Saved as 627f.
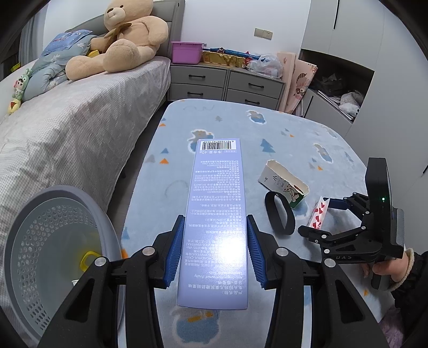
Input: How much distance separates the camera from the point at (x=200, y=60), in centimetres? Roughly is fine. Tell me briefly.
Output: About 112 cm.
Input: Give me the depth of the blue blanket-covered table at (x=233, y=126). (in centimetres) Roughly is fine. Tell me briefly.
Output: Somewhere near 39 cm.
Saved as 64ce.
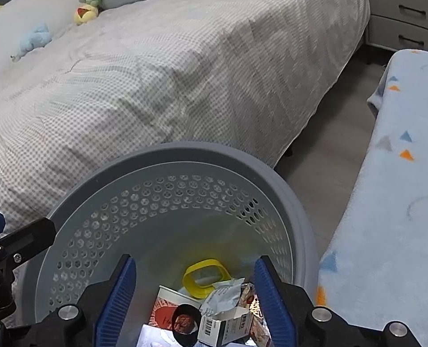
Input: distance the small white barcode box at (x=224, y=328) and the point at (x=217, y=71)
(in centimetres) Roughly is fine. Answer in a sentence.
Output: The distance is about 39 cm.
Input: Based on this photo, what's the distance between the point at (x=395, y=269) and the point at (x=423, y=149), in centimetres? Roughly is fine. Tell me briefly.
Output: Estimated: 14 cm.
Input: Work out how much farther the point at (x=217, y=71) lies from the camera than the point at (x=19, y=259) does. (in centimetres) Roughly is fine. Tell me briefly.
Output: Estimated 33 cm.
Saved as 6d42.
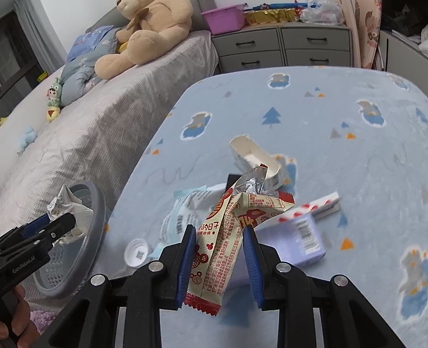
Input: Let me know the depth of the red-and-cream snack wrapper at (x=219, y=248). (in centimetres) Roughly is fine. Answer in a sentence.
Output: Its depth is about 11 cm.
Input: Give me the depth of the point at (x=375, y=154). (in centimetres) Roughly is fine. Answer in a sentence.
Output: Its depth is about 21 cm.
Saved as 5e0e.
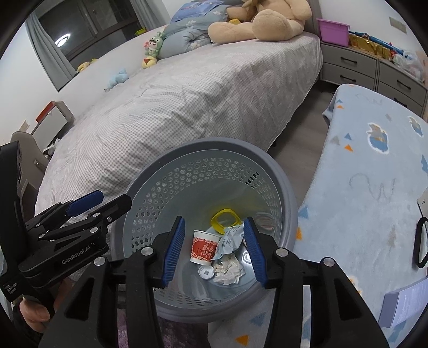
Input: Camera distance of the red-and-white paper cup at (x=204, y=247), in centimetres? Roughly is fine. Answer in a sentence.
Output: It's 36 cm away.
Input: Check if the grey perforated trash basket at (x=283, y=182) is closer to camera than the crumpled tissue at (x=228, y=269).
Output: Yes.
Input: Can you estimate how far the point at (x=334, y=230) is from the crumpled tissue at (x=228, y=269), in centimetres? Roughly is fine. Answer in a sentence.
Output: My estimate is 26 cm.
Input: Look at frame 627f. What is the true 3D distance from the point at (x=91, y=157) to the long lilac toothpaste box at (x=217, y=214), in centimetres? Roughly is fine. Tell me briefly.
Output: Just about 52 cm.
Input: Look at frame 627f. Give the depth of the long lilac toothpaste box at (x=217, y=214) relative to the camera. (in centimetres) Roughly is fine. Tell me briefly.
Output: Estimated at 11 cm.
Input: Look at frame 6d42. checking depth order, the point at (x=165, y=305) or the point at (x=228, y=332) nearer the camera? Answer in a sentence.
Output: The point at (x=165, y=305) sits closer.
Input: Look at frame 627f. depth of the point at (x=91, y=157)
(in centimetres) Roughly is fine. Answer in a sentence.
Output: The point at (x=91, y=157) sits about 42 cm away.
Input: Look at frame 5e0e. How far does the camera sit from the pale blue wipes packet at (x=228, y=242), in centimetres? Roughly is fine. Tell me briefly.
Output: 36 cm or so.
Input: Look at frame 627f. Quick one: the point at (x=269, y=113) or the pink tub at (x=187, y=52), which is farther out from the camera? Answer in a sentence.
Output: The pink tub at (x=187, y=52) is further.
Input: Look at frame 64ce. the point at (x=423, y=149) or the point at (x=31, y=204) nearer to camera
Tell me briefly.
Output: Looks like the point at (x=423, y=149).
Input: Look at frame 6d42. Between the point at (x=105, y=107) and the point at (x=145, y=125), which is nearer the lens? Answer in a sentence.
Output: That's the point at (x=105, y=107).
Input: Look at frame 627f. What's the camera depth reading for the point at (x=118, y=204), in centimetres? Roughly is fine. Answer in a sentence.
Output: The point at (x=118, y=204) sits about 66 cm away.
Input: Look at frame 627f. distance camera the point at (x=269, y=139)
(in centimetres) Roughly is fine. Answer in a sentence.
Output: I'd estimate 38 cm.
